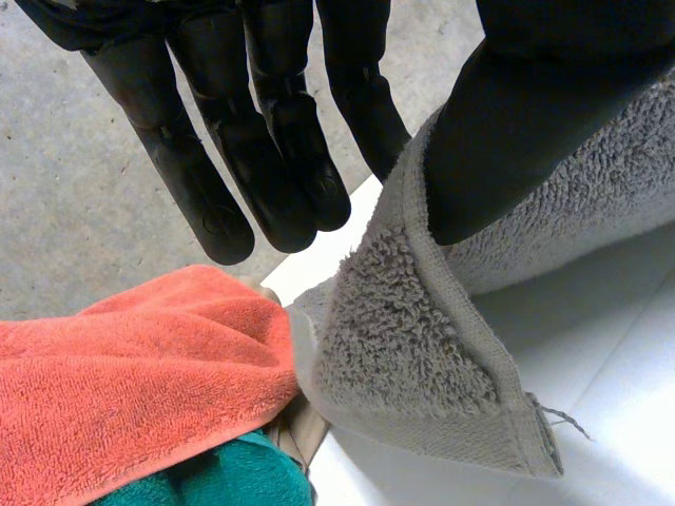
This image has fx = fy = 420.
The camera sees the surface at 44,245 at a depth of 55.7 cm.
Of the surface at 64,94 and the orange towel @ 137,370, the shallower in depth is the orange towel @ 137,370.
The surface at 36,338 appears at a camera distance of 26.1 cm.
